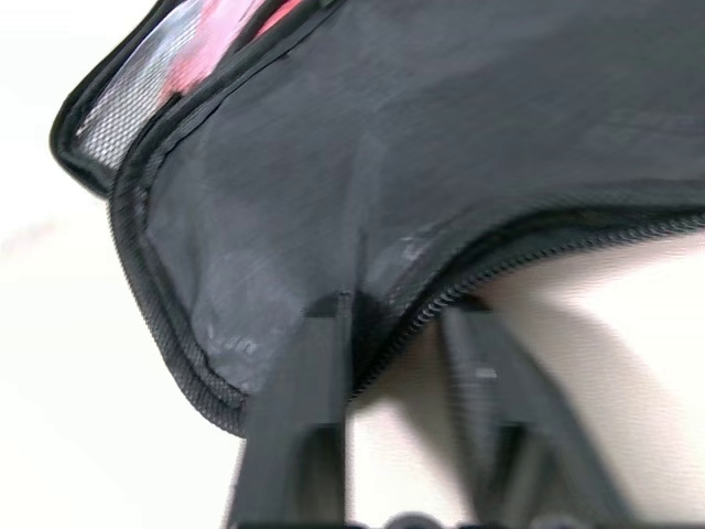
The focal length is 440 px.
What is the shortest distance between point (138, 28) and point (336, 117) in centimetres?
14.4

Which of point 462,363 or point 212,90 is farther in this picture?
point 212,90

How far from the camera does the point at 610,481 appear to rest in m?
0.056

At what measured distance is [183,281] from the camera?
123mm

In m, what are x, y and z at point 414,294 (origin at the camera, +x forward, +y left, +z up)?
(0.084, -0.013, -0.006)

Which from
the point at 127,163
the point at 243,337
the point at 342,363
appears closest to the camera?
the point at 342,363

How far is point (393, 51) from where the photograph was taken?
0.126m

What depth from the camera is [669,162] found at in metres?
0.086

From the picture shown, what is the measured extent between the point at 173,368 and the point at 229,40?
0.407 feet

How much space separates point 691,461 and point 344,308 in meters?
0.074

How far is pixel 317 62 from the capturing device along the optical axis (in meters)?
0.139

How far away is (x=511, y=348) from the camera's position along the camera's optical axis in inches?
2.85

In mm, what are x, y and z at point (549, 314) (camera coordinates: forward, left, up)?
(98, -46, -11)

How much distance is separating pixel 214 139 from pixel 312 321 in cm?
8.8

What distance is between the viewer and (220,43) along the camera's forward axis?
0.540 feet

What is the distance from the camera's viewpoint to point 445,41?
0.120 m

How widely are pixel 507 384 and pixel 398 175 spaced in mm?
55

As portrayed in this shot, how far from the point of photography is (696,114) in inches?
3.53

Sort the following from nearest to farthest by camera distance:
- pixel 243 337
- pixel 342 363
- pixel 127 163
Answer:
1. pixel 342 363
2. pixel 243 337
3. pixel 127 163

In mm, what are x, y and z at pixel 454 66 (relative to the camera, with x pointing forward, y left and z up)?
(114, -28, 53)

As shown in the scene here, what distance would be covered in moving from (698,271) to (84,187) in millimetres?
221

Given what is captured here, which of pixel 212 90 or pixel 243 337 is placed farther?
pixel 212 90

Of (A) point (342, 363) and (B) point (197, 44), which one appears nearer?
(A) point (342, 363)
